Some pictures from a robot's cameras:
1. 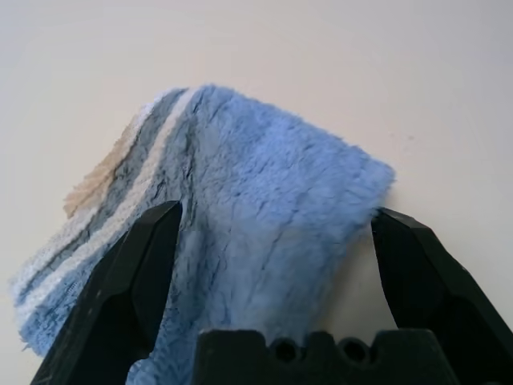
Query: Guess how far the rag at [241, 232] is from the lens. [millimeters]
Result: Around 121mm.
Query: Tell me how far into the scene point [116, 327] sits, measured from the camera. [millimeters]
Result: Around 72mm.
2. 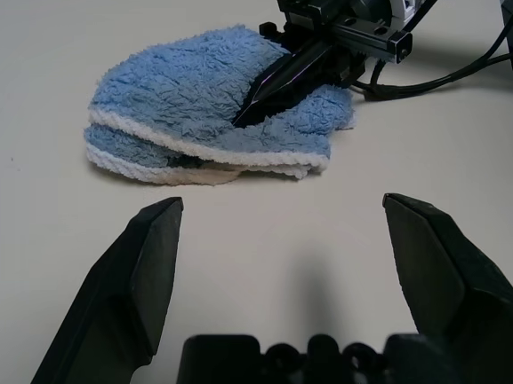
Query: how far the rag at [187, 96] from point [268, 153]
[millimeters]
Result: Around 58mm.
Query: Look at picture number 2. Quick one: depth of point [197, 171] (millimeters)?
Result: Around 219mm.
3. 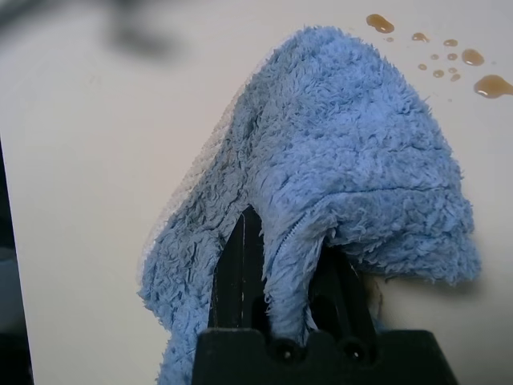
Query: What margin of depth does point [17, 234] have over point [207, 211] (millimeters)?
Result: Around 53mm.
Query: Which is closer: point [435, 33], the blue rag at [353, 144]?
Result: The blue rag at [353, 144].
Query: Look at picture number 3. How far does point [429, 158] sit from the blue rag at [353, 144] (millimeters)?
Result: Around 23mm.
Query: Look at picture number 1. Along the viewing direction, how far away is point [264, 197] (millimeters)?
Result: Around 123mm.
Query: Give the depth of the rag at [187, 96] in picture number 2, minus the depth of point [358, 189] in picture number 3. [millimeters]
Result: 118mm.
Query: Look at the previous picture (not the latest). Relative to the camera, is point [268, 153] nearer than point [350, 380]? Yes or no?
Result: No.
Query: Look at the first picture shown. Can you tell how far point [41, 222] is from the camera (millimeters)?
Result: Around 158mm.
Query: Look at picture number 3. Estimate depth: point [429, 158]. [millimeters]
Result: Around 92mm.
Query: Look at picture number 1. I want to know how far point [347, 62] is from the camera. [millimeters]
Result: Around 198mm.
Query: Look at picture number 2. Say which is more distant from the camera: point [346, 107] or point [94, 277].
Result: Point [346, 107].
